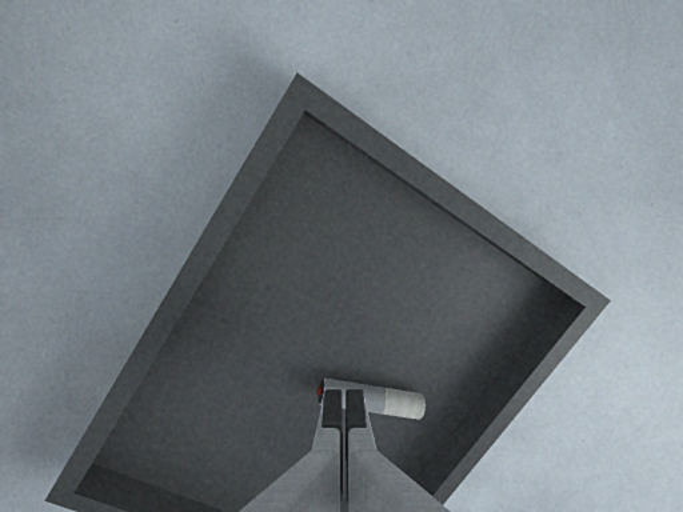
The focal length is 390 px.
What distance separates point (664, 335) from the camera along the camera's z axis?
0.601 feet

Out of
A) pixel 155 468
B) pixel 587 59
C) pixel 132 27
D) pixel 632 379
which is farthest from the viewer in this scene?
pixel 632 379

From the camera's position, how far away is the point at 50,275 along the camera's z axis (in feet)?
0.456

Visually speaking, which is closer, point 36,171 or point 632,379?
point 36,171

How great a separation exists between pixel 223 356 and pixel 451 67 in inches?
5.44

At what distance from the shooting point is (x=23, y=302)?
5.52 inches

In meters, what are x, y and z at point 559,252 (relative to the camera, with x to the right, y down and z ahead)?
(0.092, -0.001, 0.164)

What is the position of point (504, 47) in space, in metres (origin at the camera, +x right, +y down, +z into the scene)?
(0.058, -0.075, 0.138)

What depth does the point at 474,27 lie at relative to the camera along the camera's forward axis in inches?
5.31

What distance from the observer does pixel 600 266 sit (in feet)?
0.551

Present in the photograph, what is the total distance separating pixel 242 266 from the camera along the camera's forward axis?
144 millimetres

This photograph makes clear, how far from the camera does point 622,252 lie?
0.168 m

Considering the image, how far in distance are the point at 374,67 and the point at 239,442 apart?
158 mm

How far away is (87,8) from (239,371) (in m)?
0.133

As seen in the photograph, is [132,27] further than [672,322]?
No

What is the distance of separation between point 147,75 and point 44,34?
0.101ft

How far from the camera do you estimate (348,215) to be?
0.473ft
